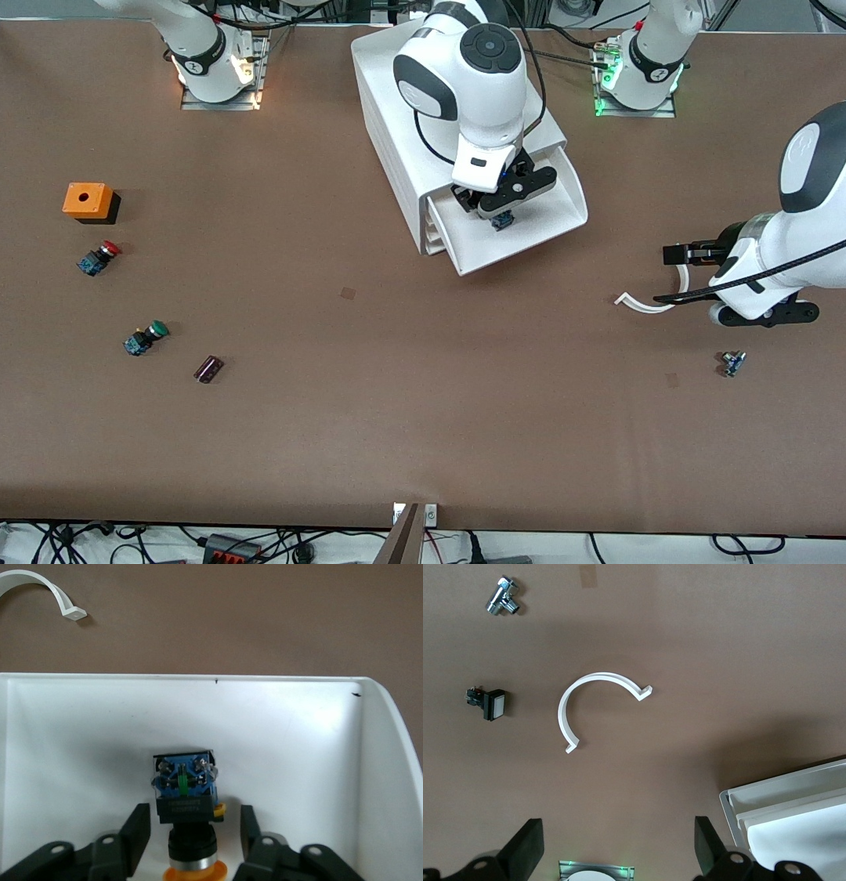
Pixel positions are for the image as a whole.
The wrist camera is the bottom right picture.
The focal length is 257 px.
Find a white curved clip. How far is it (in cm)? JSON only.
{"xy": [563, 711], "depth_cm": 45.5}
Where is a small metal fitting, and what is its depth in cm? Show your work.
Position in the image: (504, 597)
Edge pixels: (499, 613), (515, 581)
Size in the image = sqrt((515 - 499)^2 + (613 - 581)^2) = 36 px
Real size: about 5.4 cm
Distance = focal length * real size / size in the image = 257 * 5.4 / 36 = 38.6 cm
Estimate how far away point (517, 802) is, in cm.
56.7
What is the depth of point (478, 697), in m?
0.441
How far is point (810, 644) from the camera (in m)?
0.395
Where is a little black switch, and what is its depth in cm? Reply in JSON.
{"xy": [489, 705], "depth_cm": 43.2}
